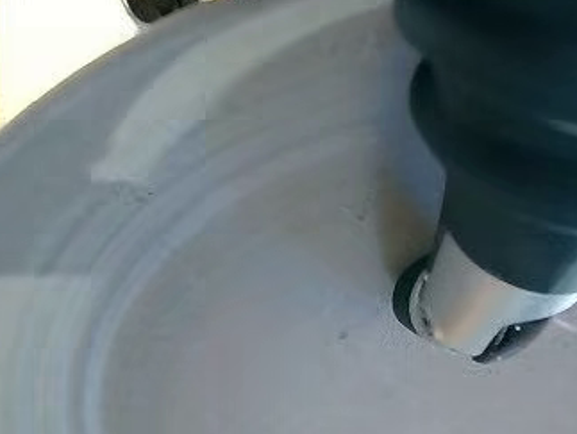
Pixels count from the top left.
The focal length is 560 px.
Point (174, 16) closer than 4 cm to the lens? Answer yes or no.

no

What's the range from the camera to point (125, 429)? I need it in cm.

Roughly 12.7 cm from the viewpoint.

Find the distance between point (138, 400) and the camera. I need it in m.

About 0.126 m from the camera.

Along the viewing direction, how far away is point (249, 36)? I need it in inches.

That's 2.9 in.

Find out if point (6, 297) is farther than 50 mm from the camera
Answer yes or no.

yes

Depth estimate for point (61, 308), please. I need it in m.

About 0.105 m.

